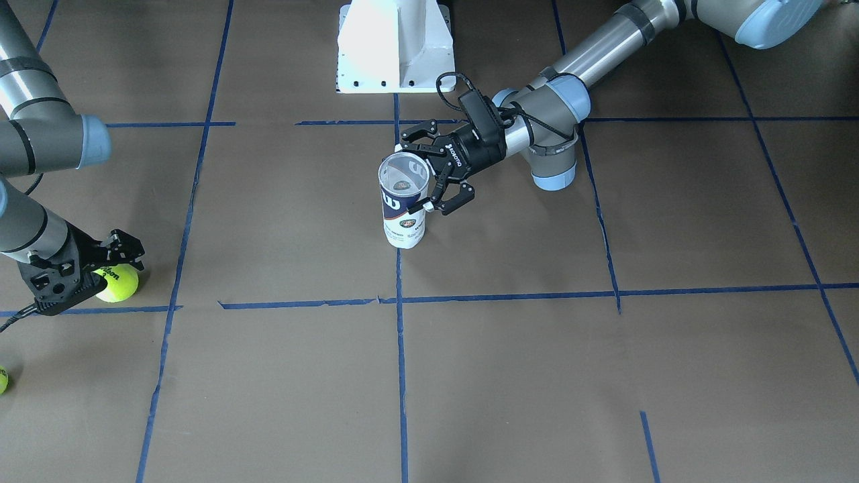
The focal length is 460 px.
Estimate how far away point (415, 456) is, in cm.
73.0
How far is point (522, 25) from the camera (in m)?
1.132
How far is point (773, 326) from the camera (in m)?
0.845
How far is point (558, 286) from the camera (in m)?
0.855
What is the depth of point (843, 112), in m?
1.069
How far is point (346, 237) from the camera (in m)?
0.881
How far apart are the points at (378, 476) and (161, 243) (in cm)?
57.1
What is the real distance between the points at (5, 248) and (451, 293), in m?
0.632
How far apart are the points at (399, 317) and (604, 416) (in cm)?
38.0
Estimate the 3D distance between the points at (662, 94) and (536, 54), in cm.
30.3
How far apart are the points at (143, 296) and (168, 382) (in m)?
0.166
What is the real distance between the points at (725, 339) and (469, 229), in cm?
50.2
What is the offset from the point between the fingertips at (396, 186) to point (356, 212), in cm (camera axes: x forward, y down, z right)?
18.4, 2.7, -9.1
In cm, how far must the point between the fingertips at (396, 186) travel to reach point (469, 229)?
22.5
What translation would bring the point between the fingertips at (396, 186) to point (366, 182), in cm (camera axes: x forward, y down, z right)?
21.2, -3.6, -7.7
